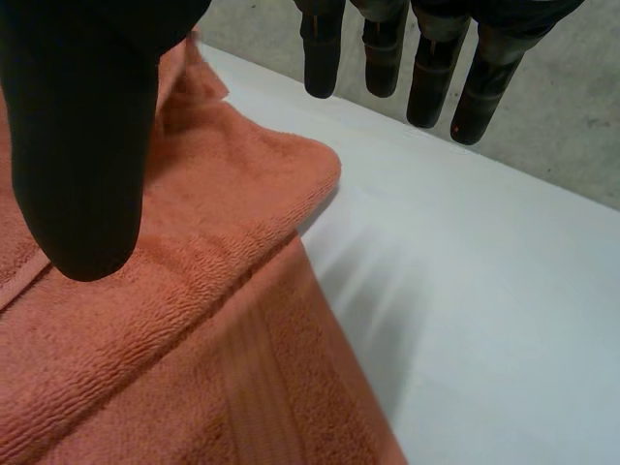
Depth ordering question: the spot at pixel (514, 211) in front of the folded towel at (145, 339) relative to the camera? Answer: no
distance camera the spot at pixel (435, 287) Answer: about 279 mm
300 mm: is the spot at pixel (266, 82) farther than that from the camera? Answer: yes
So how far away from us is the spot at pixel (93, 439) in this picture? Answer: about 137 mm
